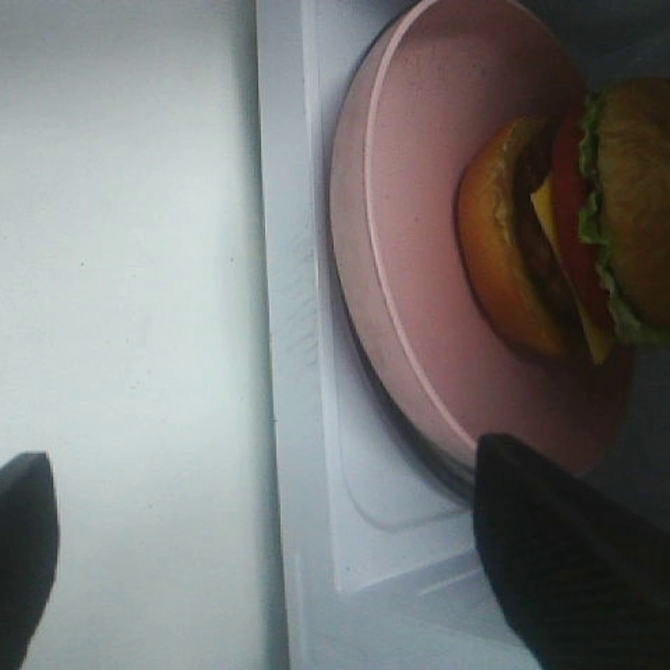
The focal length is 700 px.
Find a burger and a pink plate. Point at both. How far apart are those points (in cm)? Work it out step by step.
Burger: pixel (582, 203), depth ≈ 25.7 cm
Pink plate: pixel (461, 66), depth ≈ 30.3 cm
Offset across the image ≈ 7.3 cm
Depth offset = 30.3 - 25.7 = 4.6 cm
Total distance = √(offset across the image² + depth offset²) = √(7.3² + 4.6²) = 8.6 cm
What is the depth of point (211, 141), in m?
0.29
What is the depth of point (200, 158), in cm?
28.6
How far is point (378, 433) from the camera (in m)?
0.28
